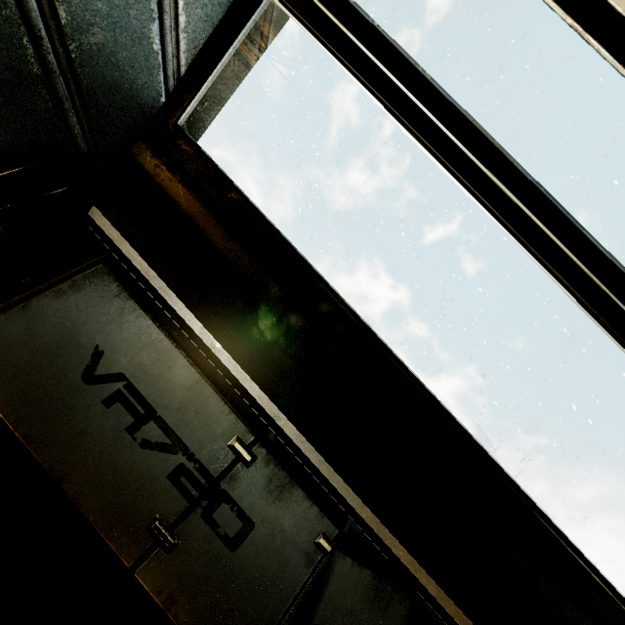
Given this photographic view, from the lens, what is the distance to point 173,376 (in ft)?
4.33

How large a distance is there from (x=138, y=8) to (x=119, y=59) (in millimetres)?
159

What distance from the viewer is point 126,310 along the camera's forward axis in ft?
4.45

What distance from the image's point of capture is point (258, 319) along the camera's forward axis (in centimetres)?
132

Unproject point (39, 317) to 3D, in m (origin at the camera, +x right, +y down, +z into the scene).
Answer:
(-1.08, 0.02, 1.24)

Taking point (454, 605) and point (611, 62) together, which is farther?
point (454, 605)

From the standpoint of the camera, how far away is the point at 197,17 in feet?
3.65

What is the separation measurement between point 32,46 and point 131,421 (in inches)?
47.6

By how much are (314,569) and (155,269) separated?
1408 mm

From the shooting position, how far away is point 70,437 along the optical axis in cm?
113

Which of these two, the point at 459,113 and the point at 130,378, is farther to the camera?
the point at 130,378

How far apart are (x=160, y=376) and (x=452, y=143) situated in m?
1.42

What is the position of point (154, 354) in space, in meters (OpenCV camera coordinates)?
(-0.67, 0.18, 1.33)

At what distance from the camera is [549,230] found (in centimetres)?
103

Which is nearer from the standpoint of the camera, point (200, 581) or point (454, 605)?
point (200, 581)

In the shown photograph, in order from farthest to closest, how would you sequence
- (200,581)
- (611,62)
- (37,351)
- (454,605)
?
(454,605)
(37,351)
(200,581)
(611,62)

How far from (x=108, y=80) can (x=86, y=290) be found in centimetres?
79

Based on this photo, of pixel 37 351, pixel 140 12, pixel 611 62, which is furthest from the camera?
pixel 37 351

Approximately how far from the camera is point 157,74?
3.84 ft

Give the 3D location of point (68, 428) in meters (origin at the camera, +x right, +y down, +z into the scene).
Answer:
(-0.89, 0.42, 1.14)

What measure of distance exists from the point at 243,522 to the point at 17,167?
149 centimetres

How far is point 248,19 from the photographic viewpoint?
1156mm

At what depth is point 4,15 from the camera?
0.78m
